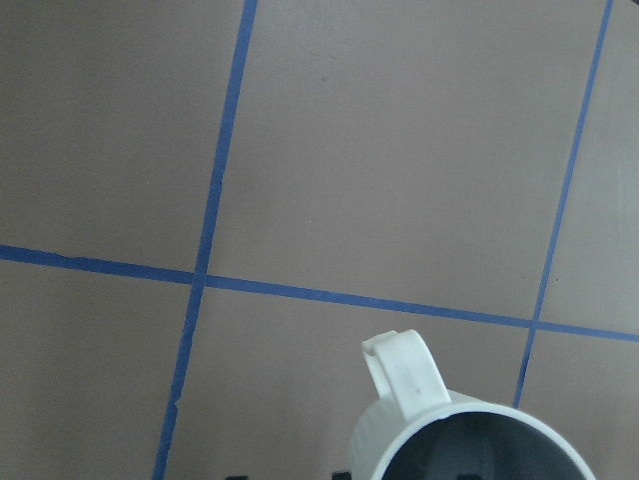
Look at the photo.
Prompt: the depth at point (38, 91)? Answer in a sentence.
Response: Along the camera's viewing axis, point (38, 91) is 12.4 inches out.

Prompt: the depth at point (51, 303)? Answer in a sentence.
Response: Along the camera's viewing axis, point (51, 303) is 13.1 inches out.

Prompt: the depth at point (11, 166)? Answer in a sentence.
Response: Along the camera's viewing axis, point (11, 166) is 12.3 inches out.

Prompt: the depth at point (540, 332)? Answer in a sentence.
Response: Along the camera's viewing axis, point (540, 332) is 21.6 inches out.

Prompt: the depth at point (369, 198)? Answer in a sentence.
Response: Along the camera's viewing axis, point (369, 198) is 17.0 inches out.

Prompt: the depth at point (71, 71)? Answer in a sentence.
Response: Along the camera's viewing axis, point (71, 71) is 12.7 inches out.

